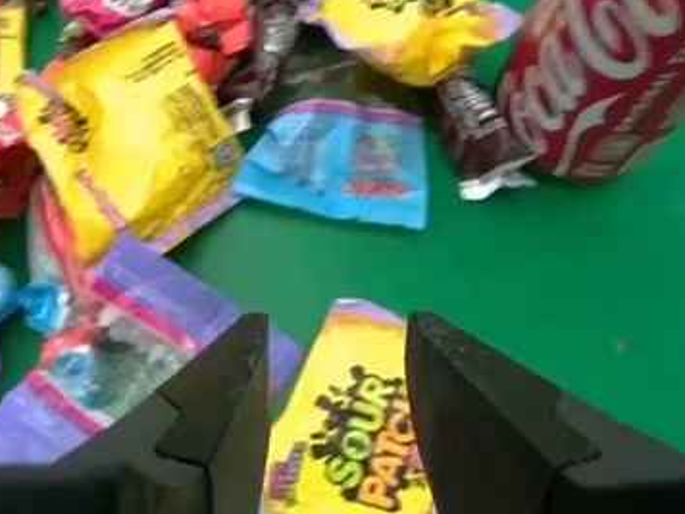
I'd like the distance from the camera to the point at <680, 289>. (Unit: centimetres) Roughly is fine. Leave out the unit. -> 24
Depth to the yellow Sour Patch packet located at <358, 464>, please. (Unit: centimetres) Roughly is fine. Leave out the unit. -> 19
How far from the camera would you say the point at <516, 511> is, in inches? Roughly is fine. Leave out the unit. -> 3
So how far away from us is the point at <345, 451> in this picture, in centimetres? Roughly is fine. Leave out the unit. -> 20
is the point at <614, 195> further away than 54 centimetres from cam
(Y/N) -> N
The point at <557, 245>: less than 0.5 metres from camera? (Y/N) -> Y
